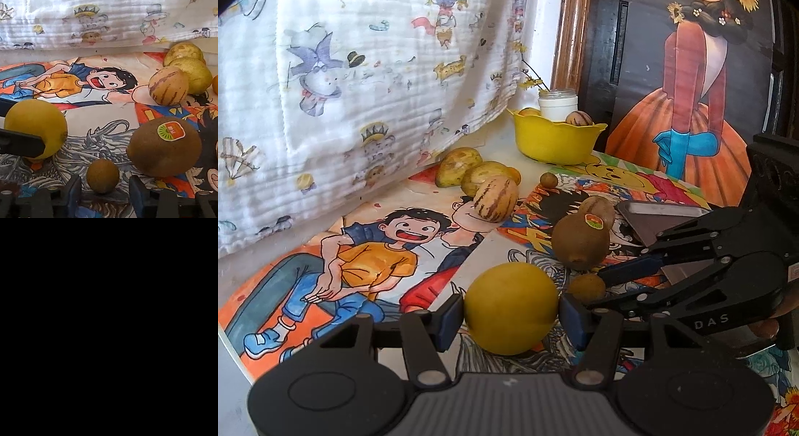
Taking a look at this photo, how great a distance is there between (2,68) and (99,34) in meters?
0.190

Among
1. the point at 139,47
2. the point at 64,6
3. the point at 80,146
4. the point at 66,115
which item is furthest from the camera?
the point at 139,47

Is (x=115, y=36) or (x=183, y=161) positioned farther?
(x=115, y=36)

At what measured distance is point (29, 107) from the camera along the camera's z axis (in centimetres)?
17.0

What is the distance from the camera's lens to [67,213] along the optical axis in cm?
9.1

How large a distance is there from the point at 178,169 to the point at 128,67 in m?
0.239

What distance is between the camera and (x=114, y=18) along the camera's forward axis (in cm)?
29.7

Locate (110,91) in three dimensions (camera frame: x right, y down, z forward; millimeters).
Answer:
(2, -25, 298)

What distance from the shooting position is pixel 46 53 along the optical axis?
1.181ft

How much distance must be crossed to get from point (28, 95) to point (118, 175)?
0.188 m

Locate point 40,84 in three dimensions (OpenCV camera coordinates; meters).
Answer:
(-0.104, -0.038, 0.306)

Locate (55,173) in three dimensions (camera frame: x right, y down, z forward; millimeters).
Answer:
(-48, 57, 175)

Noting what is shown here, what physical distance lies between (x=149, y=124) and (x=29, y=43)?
0.252m

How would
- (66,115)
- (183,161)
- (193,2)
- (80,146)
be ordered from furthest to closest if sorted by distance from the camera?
(193,2), (66,115), (80,146), (183,161)

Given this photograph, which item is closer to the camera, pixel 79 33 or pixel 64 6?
pixel 64 6

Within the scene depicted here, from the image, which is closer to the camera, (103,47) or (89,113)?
(89,113)

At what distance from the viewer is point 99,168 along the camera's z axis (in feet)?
0.517

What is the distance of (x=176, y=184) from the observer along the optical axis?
0.557 feet

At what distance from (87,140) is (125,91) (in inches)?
4.65

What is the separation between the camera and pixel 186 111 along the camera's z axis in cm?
25.9

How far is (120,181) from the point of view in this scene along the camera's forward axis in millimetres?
170

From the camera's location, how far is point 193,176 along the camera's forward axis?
0.578 feet

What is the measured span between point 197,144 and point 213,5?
29.3 cm
